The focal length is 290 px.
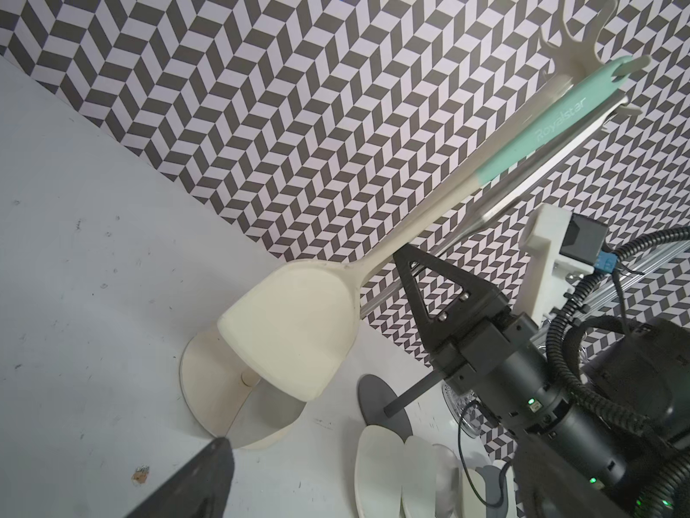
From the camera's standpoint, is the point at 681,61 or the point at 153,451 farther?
the point at 681,61

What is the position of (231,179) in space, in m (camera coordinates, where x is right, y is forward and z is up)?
(-0.179, 0.484, 0.116)

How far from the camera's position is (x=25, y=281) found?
0.247 metres

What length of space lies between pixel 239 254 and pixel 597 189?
735 mm

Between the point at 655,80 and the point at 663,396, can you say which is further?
the point at 655,80

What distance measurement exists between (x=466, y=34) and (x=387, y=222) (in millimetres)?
290

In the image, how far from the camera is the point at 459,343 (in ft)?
0.653

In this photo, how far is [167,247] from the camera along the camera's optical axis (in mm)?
378

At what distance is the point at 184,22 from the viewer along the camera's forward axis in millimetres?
389

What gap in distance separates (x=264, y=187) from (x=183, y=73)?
16.7 cm

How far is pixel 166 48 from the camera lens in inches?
15.72

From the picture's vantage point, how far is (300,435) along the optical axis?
0.331m

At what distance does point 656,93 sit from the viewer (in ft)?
1.700

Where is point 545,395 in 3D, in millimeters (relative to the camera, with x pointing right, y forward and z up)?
(141, 191, -90)

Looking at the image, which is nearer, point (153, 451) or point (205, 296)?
point (153, 451)

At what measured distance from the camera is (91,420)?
0.695ft

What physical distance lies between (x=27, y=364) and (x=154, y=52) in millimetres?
365
